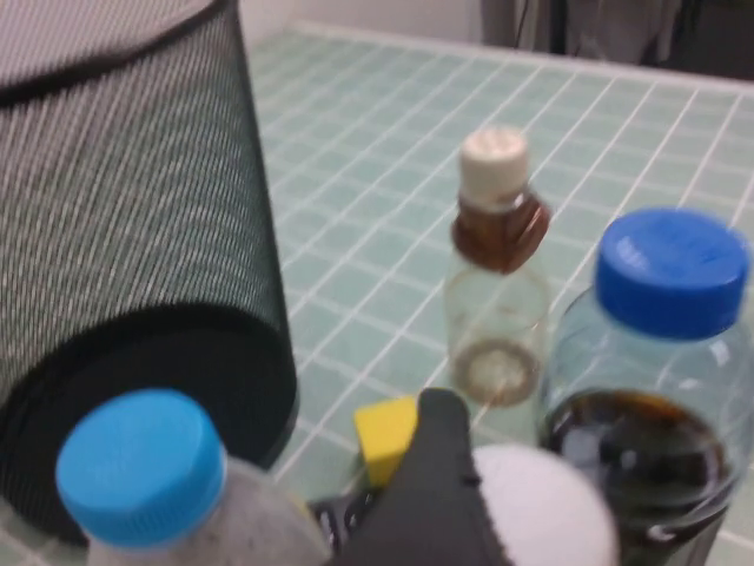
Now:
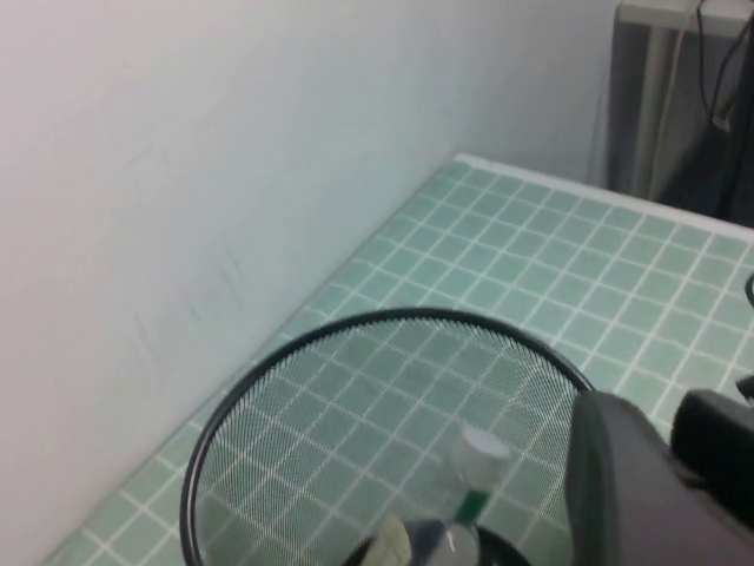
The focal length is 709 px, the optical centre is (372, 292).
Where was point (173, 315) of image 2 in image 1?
out of view
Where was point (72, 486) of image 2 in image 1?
out of view
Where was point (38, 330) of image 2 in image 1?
out of view
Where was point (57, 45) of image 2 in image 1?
out of view
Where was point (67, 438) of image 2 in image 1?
out of view
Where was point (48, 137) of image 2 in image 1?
out of view
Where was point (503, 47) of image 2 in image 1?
out of view
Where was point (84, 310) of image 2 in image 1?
out of view
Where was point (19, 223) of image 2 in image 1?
out of view
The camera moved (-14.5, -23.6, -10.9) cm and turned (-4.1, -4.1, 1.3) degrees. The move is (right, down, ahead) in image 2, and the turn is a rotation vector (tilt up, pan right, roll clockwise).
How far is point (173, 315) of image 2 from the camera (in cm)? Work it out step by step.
Same point in image 1: out of view, so can't triangulate
Depth ≈ 66.1 cm
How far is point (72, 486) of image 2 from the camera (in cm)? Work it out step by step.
Same point in image 1: out of view, so can't triangulate
Depth ≈ 64.3 cm
